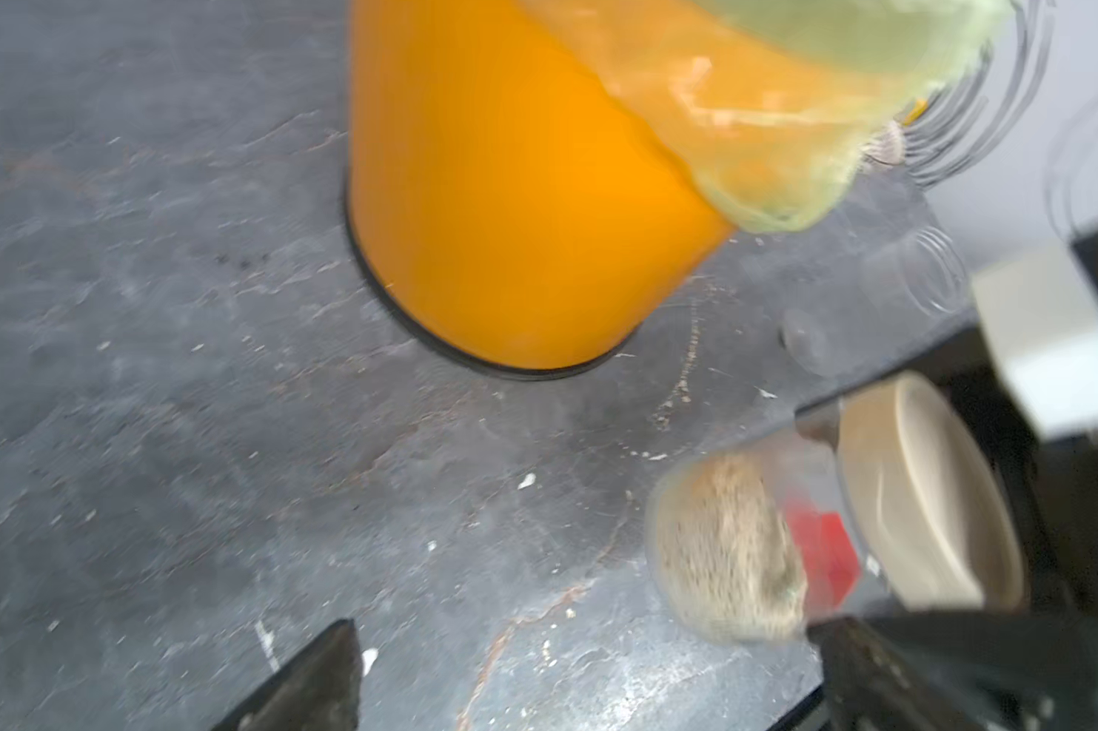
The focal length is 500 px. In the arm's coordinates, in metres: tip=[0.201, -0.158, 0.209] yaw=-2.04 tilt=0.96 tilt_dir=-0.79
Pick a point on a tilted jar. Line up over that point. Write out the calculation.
Tilted jar: at (733, 561)
Going straight down, the gripper lands at: (431, 608)
Gap right in the picture ≈ 0.094 m
Gap up in the picture ≈ 0.018 m
Picture right, in the arm's axes = (cos(yaw), sin(yaw)) = (cos(-2.04), sin(-2.04)) = (-0.452, -0.892)
Picture up, in the arm's axes = (-sin(yaw), cos(yaw)) = (0.892, -0.452)
Move = gap right · picture right + gap up · picture up = 0.094 · (-0.452, -0.892) + 0.018 · (0.892, -0.452) = (-0.026, -0.092) m
New position = tip + move = (0.201, -0.158) + (-0.026, -0.092) = (0.175, -0.250) m
Distance to move = √((-0.026)² + (-0.092)²) = 0.096 m
Lined up already (within 0.02 m)? 0.096 ≥ 0.02, so no
